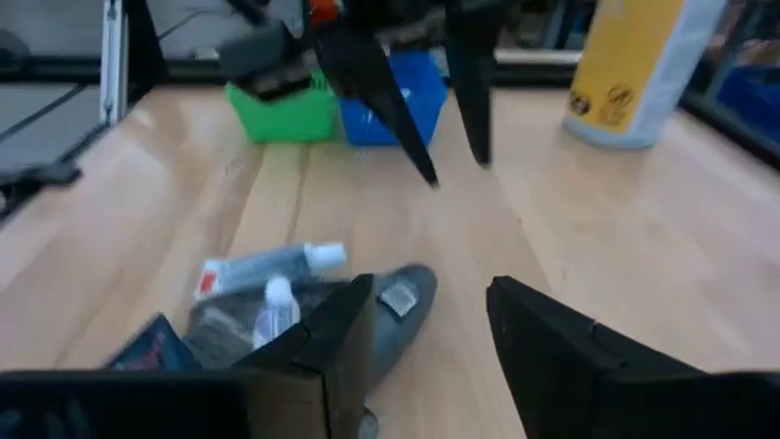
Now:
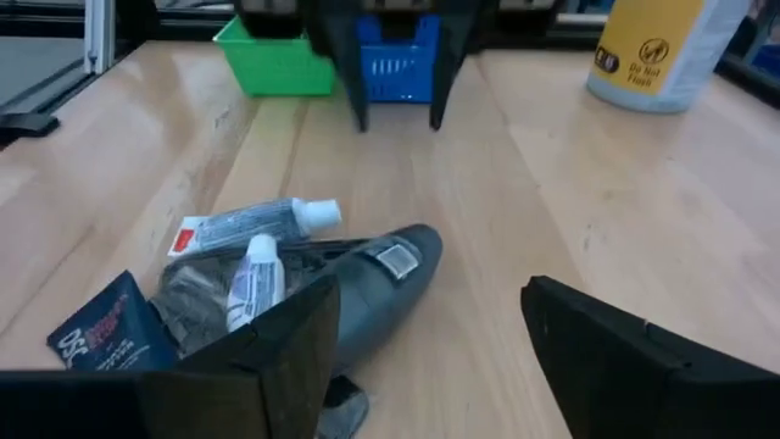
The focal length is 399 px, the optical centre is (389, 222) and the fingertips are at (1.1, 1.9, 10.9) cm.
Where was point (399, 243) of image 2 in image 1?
[399, 281]
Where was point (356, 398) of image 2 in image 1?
[366, 422]
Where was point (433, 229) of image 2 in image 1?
[428, 268]
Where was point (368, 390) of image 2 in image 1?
[378, 412]
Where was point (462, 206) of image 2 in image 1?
[453, 244]
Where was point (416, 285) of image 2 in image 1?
[415, 320]
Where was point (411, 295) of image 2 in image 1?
[411, 329]
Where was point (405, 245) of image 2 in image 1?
[404, 284]
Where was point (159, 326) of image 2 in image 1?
[194, 363]
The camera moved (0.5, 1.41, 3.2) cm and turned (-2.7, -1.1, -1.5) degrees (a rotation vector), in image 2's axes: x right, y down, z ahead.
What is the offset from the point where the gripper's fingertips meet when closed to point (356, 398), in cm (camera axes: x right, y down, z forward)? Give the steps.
Same point in image 1: (366, 422)
Lens distortion: small, but the shift is too small to rely on once the turn is undone
Estimated depth ≈ 17.2 cm
Right of the camera = (x − centre x) × depth / focal length = (356 − 389) × 17.2 / 399 = -1.4 cm
Down from the camera = (y − centre y) × depth / focal length = (398 − 222) × 17.2 / 399 = 7.6 cm
Offset = (right, down, depth) − fingertips = (-1.4, 7.6, 17.2) − (1.1, 1.9, 10.9) = (-2.5, 5.7, 6.3) cm
Is that point where the fingertips would close? no
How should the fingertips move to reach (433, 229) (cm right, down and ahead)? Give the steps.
Same point in image 1: (428, 268)
Lens distortion: small
Without the rotation = (428, 268) rotated by (2.7, 1.1, 1.5) degrees = (435, 250)
Shift in y = 250 − 229 = 21 px
Pixels from centre = 250 − 222 = 28 px
Depth = (focal length × move down − pixels from centre × move ahead) / shift = (399 × 1.41 − 28 × 3.2) / 21 = (562.59 − 89.6) / 21 = 472.99 / 21 = 22.5 cm
Right of the camera = (x − centre x) × depth / focal length = (433 − 389) × 22.5 / 399 = 2.5 cm
Down from the camera = (y − centre y) × depth / focal length = (229 − 222) × 22.5 / 399 = 0.4 cm
Offset = (right, down, depth) − fingertips = (2.5, 0.4, 22.5) − (1.1, 1.9, 10.9) = (1.4, -1.5, 11.6) cm
Is that point where the fingertips would close? no
